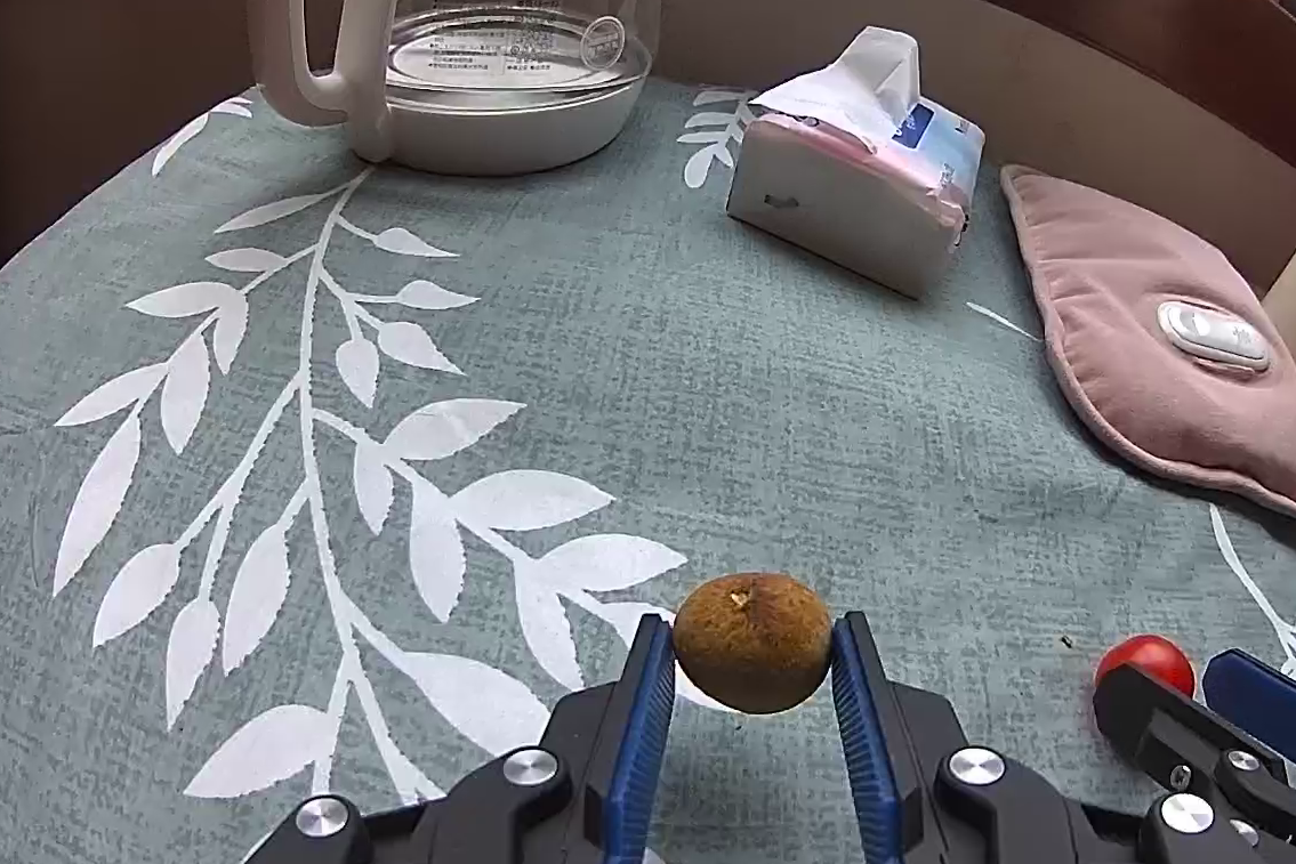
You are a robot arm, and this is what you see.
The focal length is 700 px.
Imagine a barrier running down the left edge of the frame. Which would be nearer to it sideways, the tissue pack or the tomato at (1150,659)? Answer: the tissue pack
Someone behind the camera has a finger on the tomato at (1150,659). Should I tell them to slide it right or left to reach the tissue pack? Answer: left
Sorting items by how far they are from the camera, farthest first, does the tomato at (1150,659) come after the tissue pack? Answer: yes
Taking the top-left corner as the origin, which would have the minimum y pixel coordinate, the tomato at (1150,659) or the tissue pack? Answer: the tissue pack
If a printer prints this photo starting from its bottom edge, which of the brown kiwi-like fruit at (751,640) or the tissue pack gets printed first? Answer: the brown kiwi-like fruit
